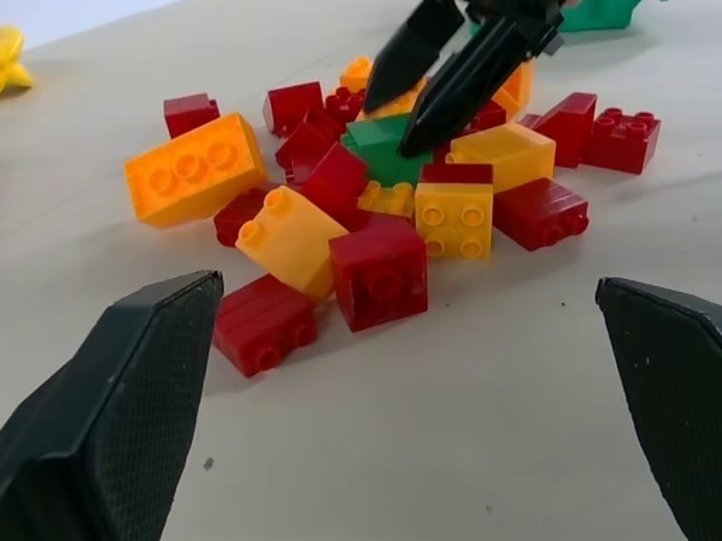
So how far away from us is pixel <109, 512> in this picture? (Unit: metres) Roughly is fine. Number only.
0.06
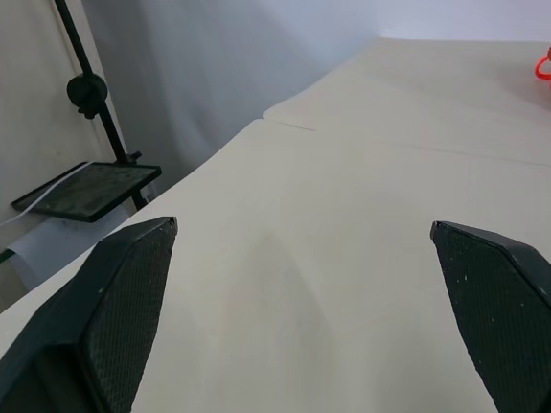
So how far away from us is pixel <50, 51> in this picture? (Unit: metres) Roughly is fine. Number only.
0.72
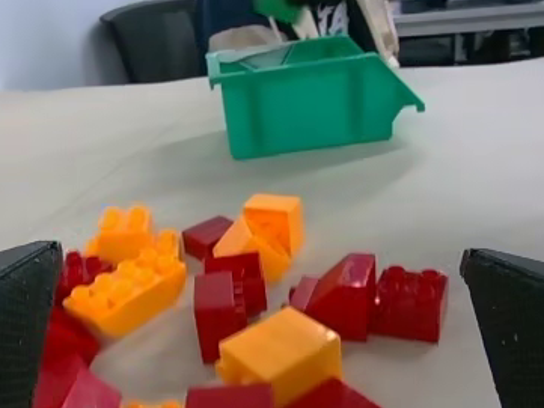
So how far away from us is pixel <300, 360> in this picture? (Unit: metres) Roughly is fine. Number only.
0.22
